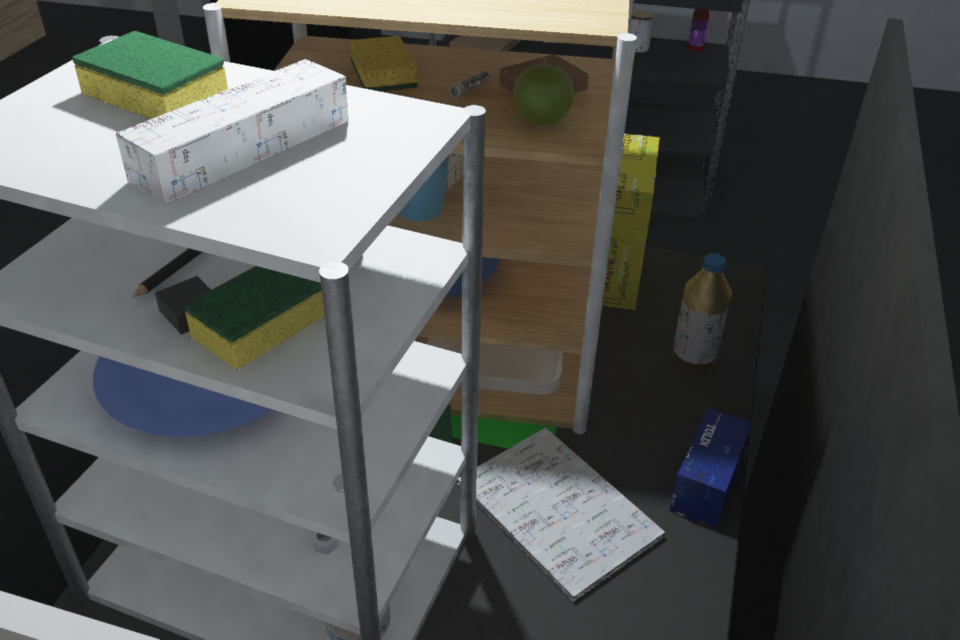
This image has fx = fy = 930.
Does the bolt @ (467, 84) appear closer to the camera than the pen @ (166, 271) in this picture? No
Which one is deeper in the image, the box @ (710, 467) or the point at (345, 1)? Depth comparison of the point at (345, 1) and the box @ (710, 467): the farther is the box @ (710, 467).
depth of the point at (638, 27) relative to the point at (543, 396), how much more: Along the optical axis, the point at (638, 27) lies beyond the point at (543, 396) by 57.4 inches.
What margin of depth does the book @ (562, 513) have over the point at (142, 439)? How much farther the book @ (562, 513) is than the point at (142, 439) from the camera: 11.7 inches.
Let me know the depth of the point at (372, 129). Along the camera's viewing axis, the point at (372, 129) is 30.1 inches out.
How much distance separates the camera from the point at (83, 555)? The point at (83, 555) is at a depth of 57.0 inches.
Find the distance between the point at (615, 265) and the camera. From the look of it, the point at (615, 265) is 57.6 inches from the camera.
